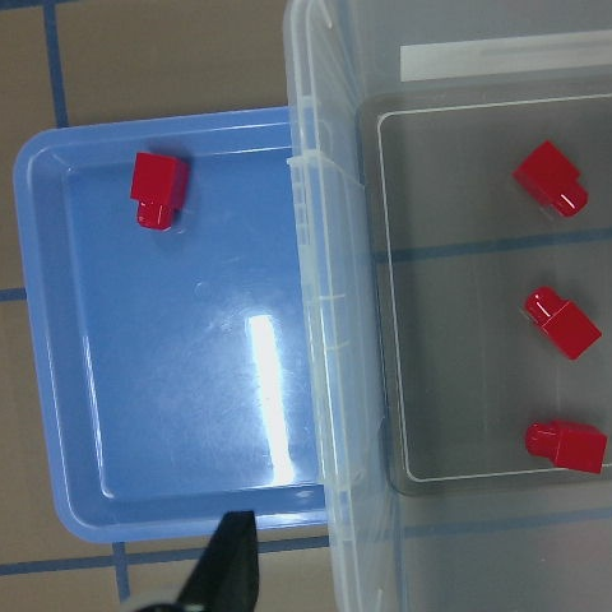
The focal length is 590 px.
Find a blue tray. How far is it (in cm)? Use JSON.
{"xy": [171, 351], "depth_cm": 49.8}
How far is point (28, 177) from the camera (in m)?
0.463
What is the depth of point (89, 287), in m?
0.495
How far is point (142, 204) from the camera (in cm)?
46.5
